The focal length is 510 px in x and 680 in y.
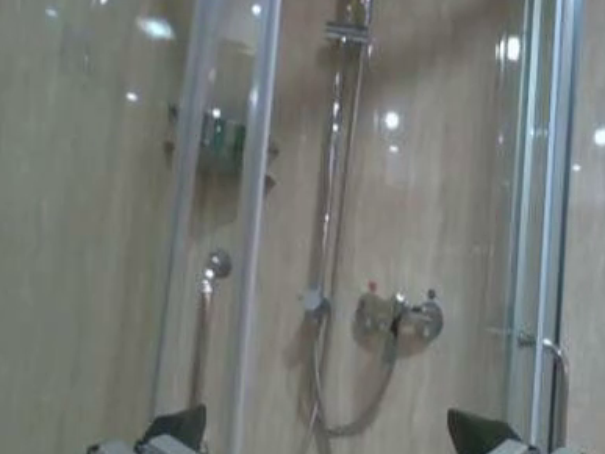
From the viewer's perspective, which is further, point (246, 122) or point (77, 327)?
point (77, 327)

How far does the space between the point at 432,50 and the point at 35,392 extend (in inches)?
39.33

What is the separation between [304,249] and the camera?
120.7 cm

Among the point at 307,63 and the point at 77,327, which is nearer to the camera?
the point at 77,327

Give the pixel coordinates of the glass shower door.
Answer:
(249, 183)

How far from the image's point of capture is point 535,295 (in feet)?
2.52

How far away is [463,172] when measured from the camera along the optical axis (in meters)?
1.18

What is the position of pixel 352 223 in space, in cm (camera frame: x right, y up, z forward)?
(11.7, 0.6, 120.2)

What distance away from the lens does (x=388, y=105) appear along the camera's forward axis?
1.24m

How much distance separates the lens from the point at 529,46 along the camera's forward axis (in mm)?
1138

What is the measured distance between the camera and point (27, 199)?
76.4cm

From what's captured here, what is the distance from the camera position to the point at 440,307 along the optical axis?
3.719 ft

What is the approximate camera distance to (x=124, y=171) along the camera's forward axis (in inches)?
39.01

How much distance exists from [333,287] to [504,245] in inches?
15.30

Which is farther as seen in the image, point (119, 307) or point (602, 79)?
point (602, 79)

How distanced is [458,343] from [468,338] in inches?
0.87

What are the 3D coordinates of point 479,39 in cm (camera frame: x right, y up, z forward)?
(42.0, 33.2, 122.2)

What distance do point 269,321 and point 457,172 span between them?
0.51 m
